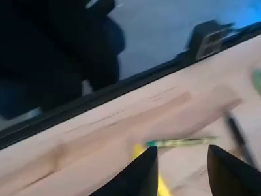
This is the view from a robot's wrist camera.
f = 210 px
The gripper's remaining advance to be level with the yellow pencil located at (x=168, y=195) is 8.2 cm.
